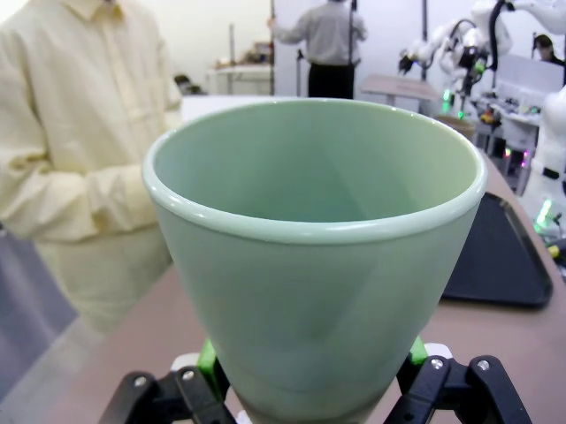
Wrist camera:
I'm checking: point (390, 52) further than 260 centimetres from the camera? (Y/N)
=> Y
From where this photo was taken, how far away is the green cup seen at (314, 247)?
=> 4.9 centimetres
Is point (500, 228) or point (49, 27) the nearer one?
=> Point (49, 27)
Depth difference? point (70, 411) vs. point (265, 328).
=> 16.7 centimetres
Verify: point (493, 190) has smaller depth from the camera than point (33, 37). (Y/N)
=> N
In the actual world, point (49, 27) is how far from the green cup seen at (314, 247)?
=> 58.7 centimetres
